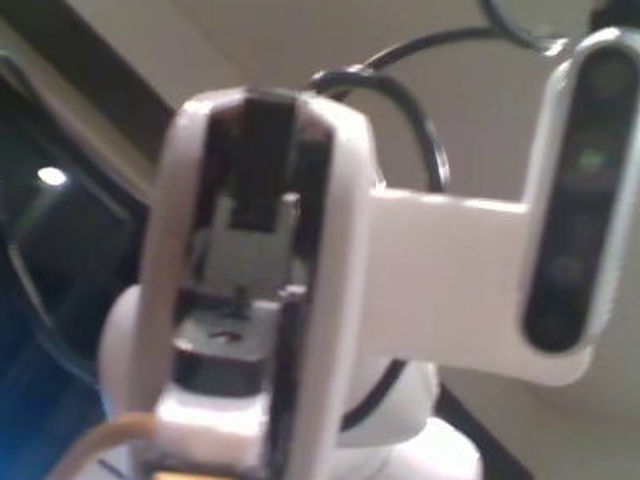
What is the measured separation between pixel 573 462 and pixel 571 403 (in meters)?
0.230

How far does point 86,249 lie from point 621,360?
1.827 meters

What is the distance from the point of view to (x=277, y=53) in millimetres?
2847

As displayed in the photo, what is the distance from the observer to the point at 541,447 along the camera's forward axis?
3385 millimetres

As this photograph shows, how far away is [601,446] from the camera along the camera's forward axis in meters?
3.298

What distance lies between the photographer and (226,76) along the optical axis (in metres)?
3.047

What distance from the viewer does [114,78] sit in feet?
9.518

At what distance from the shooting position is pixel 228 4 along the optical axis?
109.87 inches

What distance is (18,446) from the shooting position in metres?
3.149

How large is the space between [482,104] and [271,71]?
0.642 metres

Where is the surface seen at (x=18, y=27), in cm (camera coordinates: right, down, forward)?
(-88.6, -62.5, 296.4)

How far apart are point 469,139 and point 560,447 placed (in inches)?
46.82

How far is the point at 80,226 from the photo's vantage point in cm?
352.6

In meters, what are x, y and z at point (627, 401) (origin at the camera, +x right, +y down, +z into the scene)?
(0.981, 0.518, 3.270)

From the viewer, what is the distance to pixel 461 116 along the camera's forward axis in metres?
2.709

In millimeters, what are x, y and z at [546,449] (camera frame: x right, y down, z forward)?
(752, 696, 3370)
